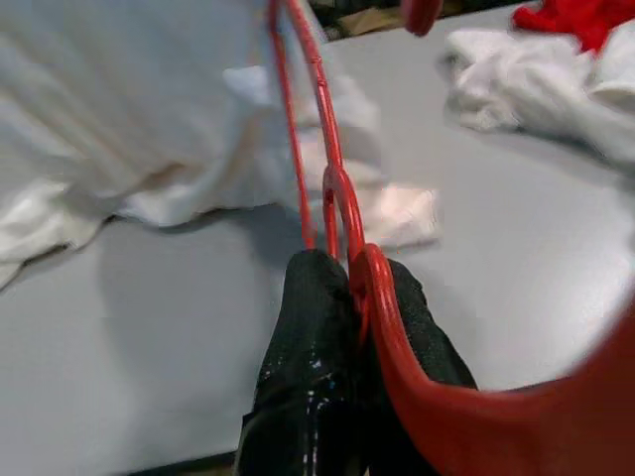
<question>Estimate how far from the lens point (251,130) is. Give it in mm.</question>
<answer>About 245 millimeters.</answer>
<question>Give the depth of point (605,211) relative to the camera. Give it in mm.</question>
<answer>About 282 millimeters.</answer>
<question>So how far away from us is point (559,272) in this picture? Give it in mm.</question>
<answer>About 248 millimeters.</answer>
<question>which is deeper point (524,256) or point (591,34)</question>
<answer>Point (591,34).</answer>
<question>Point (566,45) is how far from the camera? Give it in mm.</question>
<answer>About 397 millimeters.</answer>
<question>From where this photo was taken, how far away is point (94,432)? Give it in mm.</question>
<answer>About 216 millimeters.</answer>
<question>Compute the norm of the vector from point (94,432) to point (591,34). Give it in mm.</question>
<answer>About 689 millimeters.</answer>
